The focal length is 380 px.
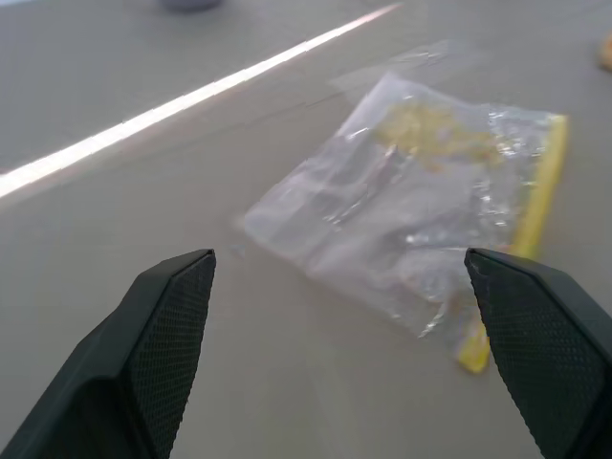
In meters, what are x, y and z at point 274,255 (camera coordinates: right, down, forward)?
(-0.017, 0.012, 0.210)

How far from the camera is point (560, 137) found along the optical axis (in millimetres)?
282

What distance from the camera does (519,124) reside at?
292 mm

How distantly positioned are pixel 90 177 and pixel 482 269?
256mm

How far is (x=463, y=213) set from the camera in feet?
0.76

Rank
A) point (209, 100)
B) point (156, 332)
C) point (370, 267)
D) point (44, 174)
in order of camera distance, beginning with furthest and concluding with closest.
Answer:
point (209, 100) > point (44, 174) > point (370, 267) > point (156, 332)

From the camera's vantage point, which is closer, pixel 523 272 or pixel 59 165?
pixel 523 272

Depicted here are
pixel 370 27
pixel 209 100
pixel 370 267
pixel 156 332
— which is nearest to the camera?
pixel 156 332

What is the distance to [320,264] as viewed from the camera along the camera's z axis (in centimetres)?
20.6

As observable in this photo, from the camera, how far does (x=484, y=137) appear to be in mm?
280

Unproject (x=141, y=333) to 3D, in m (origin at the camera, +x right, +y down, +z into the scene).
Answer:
(-0.027, 0.016, 0.061)

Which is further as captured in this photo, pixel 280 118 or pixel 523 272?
pixel 280 118

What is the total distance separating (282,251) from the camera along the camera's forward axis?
21.2 centimetres

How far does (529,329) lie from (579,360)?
13mm

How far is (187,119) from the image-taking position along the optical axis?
11.88 inches

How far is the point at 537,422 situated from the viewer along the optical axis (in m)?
0.07

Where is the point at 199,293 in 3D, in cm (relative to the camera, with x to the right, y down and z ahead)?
(-2.5, 1.4, 9.0)

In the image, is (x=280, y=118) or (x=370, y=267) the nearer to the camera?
(x=370, y=267)

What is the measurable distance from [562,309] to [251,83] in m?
0.32

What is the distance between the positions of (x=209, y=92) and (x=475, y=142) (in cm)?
22.2

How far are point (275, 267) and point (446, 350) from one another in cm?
9.3

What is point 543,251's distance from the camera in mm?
213

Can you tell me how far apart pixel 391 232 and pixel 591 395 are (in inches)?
6.44
